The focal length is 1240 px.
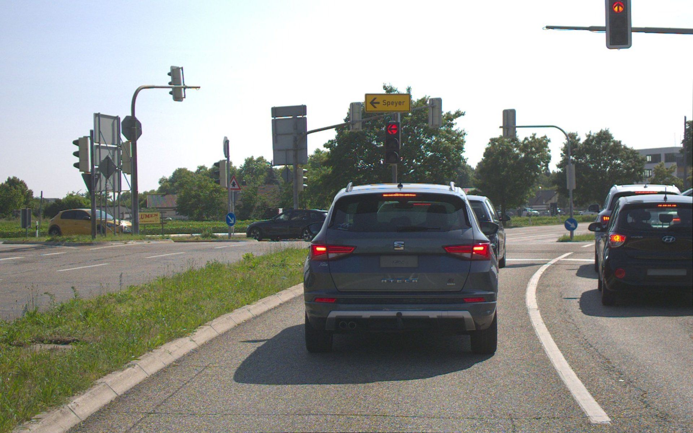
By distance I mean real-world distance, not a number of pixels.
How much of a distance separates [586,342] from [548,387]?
9.76 ft

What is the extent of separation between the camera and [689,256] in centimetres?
1590

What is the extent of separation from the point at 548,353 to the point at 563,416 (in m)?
3.30

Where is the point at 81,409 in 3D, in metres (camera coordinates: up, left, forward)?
(-1.30, 1.74, 8.20)

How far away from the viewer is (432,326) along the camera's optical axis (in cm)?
1095

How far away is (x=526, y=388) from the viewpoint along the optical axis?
9644 mm

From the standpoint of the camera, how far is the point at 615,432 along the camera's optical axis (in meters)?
7.90

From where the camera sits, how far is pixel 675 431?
26.2ft

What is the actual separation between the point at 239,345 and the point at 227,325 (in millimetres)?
1177

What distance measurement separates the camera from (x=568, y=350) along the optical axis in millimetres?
11913

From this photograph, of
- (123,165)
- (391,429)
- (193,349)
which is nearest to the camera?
(391,429)

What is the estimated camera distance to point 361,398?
9.18 m

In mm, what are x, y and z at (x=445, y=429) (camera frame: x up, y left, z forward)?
(-1395, -653, 7979)

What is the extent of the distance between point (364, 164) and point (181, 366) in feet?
211

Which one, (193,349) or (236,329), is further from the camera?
(236,329)

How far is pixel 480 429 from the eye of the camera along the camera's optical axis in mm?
7960

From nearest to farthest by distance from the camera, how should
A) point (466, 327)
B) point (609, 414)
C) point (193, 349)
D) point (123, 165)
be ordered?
point (609, 414) → point (466, 327) → point (193, 349) → point (123, 165)

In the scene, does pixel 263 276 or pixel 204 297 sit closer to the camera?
pixel 204 297

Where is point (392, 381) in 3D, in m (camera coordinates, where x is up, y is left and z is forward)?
(-1.36, -0.39, 10.03)

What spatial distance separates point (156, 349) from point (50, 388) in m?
2.68

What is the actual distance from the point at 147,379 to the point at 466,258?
117 inches

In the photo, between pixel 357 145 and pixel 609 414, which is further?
pixel 357 145

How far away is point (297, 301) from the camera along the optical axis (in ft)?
56.1
